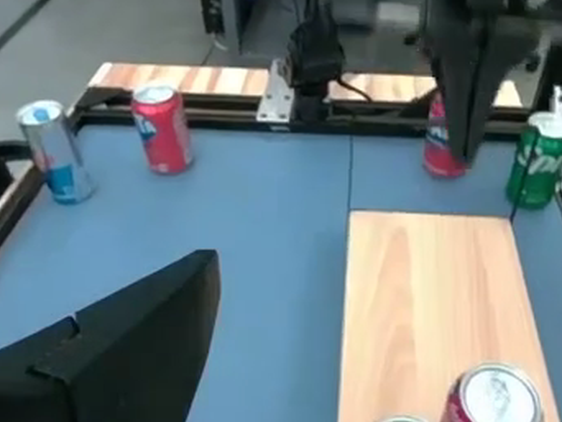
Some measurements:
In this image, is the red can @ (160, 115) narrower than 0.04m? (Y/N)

N

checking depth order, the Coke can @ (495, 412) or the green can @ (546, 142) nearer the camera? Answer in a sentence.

For the Coke can @ (495, 412) versus the green can @ (546, 142), closer to the camera is the Coke can.

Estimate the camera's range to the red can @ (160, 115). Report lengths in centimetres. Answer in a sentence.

In camera coordinates, the red can @ (160, 115) has a depth of 70.5cm.

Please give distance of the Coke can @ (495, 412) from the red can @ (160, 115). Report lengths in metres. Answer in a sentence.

The real-world distance between the Coke can @ (495, 412) and the red can @ (160, 115) is approximately 0.548m.

